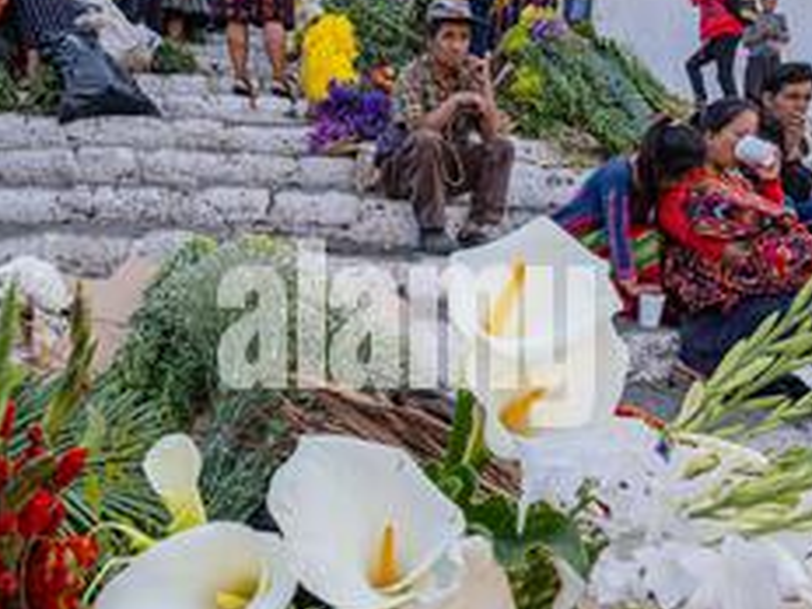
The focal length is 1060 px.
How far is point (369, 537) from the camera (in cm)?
119.9
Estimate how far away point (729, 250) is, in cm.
358.9
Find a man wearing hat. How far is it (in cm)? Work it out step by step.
Position in the image: (449, 134)
Endpoints: (446, 1), (453, 246)
Span in pixels = √((453 − 446)² + (246 − 1)²) = 245 px
True span ≈ 104.2 cm
Depth = focal length × true span / span in pixels = 1060 × 104.2 / 245 = 450.8 cm
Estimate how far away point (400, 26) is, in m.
6.655
